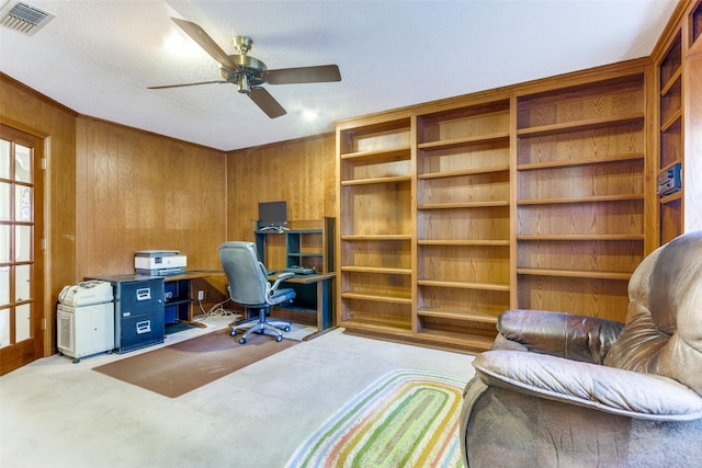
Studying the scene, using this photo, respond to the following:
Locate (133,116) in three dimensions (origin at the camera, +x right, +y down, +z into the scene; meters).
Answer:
(-2.31, -1.25, 3.57)

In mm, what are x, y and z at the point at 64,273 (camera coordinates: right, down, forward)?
(-2809, 387, 3291)

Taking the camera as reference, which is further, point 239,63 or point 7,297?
point 7,297

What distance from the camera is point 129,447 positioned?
175 centimetres

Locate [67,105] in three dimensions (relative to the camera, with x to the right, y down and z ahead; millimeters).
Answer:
(-2730, -1236, 3236)

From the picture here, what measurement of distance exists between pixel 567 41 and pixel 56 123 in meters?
4.34

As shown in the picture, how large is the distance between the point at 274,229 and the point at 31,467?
311 centimetres

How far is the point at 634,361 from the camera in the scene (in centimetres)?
125

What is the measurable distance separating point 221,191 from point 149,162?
1.08 metres

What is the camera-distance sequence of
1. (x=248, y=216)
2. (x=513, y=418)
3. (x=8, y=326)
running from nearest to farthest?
(x=513, y=418) → (x=8, y=326) → (x=248, y=216)

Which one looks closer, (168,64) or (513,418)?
(513,418)

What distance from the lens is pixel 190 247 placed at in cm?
461

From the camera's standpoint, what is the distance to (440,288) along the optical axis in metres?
3.57

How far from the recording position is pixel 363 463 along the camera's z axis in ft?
5.28

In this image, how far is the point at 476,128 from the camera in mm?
3357

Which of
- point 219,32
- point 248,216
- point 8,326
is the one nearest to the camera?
point 219,32

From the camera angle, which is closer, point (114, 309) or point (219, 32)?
point (219, 32)

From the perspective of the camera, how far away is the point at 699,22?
6.05ft

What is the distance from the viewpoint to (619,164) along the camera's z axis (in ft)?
9.09

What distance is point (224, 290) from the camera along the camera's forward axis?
16.1 feet

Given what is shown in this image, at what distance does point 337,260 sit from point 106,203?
2.64 meters

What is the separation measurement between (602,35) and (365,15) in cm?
157

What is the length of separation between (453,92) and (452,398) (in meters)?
2.53
